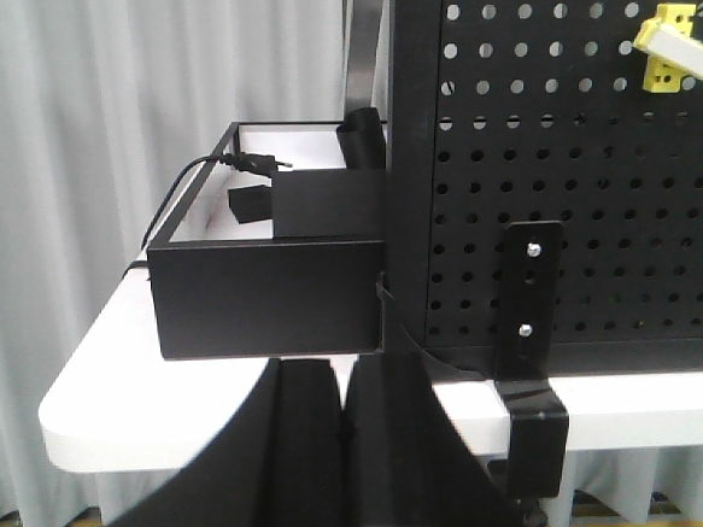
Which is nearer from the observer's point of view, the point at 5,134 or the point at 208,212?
the point at 208,212

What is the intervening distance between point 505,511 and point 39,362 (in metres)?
1.248

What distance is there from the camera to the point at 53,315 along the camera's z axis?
3.594 ft

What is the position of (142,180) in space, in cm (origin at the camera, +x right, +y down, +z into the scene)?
(-35.1, -14.0, 99.7)

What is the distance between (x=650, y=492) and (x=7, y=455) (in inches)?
51.31

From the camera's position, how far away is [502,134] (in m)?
0.284

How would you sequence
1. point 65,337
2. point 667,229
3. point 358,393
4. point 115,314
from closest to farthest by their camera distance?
point 358,393, point 667,229, point 115,314, point 65,337

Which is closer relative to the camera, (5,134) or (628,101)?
(628,101)

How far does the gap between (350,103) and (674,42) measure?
0.520 metres

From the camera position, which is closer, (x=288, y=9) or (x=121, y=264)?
(x=288, y=9)

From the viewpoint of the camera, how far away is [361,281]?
1.126 feet

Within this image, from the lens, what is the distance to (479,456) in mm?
326

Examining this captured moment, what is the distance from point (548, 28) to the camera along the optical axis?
0.267 metres

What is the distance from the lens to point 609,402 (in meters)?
0.325

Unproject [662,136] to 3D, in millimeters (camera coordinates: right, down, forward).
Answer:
(150, -61, 289)

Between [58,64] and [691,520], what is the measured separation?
5.022 ft

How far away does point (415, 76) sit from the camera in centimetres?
27.1

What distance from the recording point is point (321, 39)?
95.2 centimetres

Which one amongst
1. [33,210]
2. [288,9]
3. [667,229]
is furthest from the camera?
[33,210]

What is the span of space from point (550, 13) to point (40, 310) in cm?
108.4

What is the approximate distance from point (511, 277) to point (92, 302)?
0.952m

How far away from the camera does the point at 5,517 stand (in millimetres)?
1305

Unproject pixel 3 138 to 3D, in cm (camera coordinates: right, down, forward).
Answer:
(-57.3, -20.7, 97.5)
